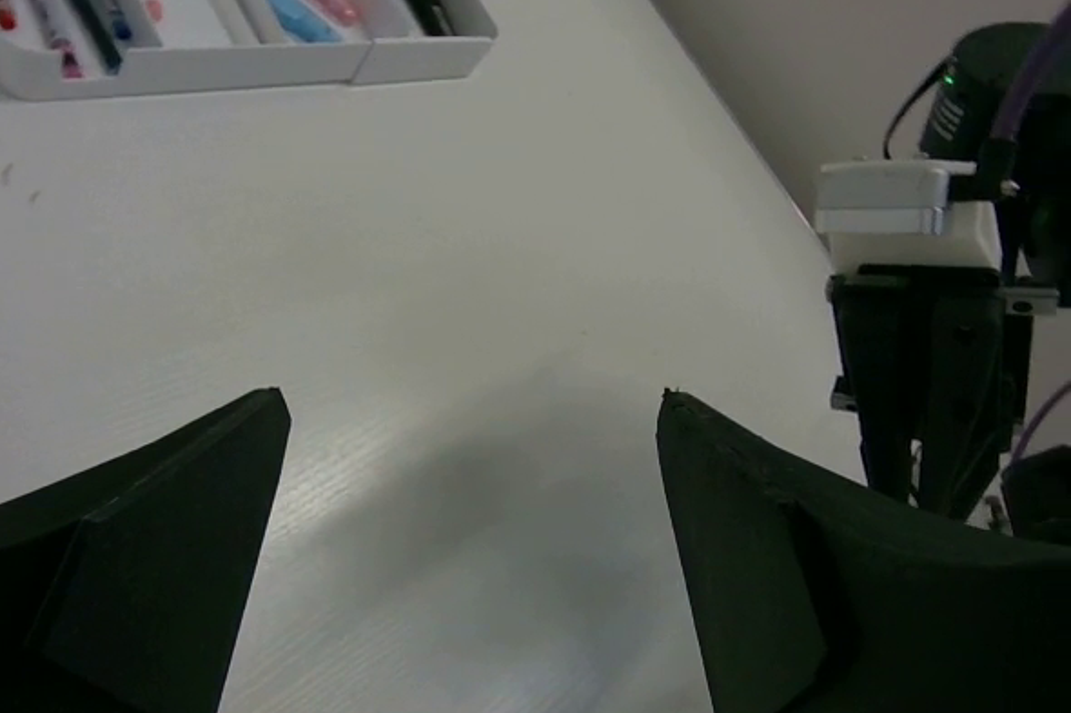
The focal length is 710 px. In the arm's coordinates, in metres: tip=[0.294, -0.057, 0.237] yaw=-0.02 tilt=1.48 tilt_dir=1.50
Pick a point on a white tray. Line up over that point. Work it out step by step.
White tray: pixel (182, 55)
Going straight down, the gripper lands at: (230, 619)
Gap right in the image ≈ -0.094 m
Gap up in the image ≈ 0.289 m
Image right, in the arm's axes = (cos(yaw), sin(yaw)) = (cos(-0.02), sin(-0.02)) = (1.000, -0.020)
Image up, in the arm's axes = (-sin(yaw), cos(yaw)) = (0.020, 1.000)
Move = gap right * image right + gap up * image up = -0.094 * (1.000, -0.020) + 0.289 * (0.020, 1.000) = (-0.088, 0.291) m
New position = tip + move = (0.294, -0.057) + (-0.088, 0.291) = (0.206, 0.234) m
Distance to move = sqrt((-0.088)^2 + 0.291^2) = 0.304 m
Already lined up (within 0.02 m)? 0.304 >= 0.02, so no
